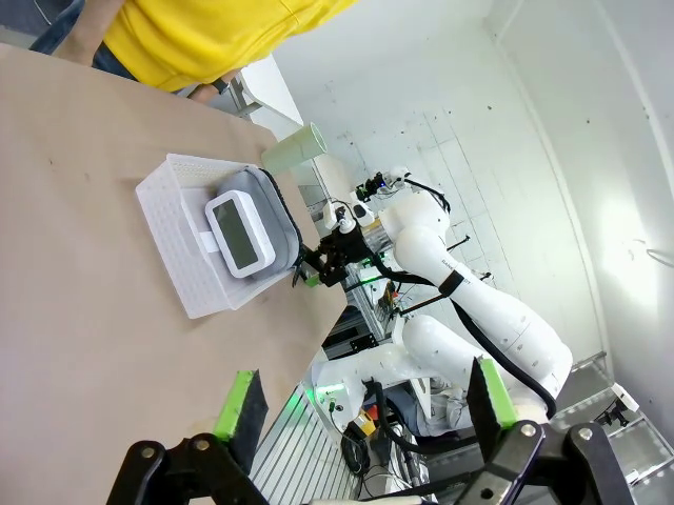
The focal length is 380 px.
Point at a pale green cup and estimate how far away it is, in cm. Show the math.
Pixel: (296, 147)
Endpoints: (285, 138), (298, 165)
Size in pixels = √((298 - 285)² + (165 - 138)²) = 30 px
Actual size ≈ 7.7 cm
Distance = focal length × actual size / size in pixels = 380 × 7.7 / 30 = 97.5 cm
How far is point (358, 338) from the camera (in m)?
2.347
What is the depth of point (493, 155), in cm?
319.1
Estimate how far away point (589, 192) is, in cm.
269.4
